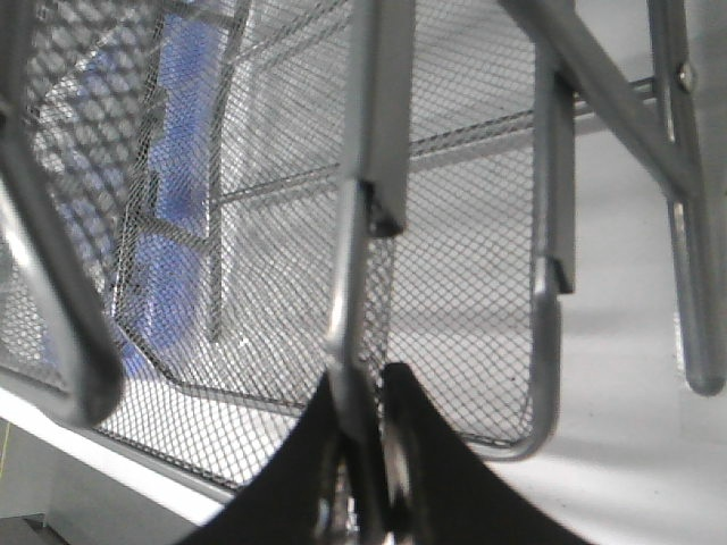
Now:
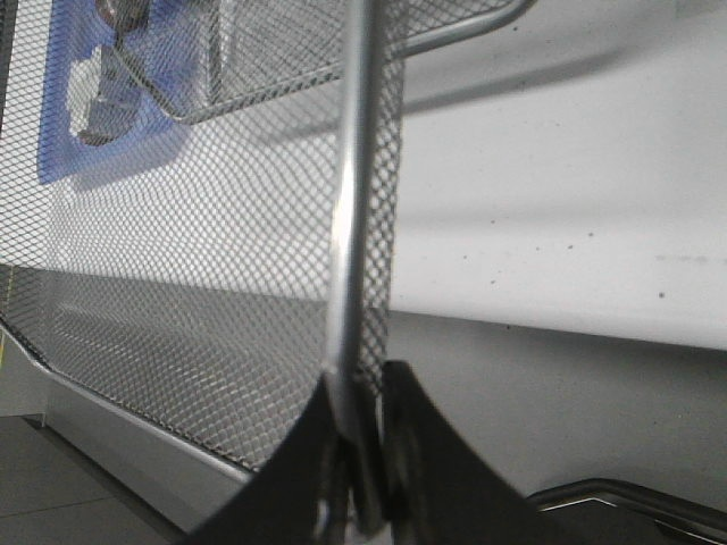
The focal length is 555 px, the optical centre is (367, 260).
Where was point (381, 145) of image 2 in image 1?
moved
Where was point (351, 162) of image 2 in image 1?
moved
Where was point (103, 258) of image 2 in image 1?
out of view
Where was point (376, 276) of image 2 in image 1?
moved
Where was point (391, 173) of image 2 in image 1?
moved
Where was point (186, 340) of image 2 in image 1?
out of view
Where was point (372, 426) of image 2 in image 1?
on the gripper
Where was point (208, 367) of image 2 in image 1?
out of view
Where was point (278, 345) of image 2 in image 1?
out of view
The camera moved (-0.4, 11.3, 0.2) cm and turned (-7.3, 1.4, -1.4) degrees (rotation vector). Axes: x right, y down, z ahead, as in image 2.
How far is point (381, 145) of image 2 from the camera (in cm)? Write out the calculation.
Match in image 1: it moved, so can't triangulate
Depth by eye ≈ 9.5 cm
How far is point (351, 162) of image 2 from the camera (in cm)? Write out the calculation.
Match in image 1: it moved, so can't triangulate
Depth by eye ≈ 9.0 cm
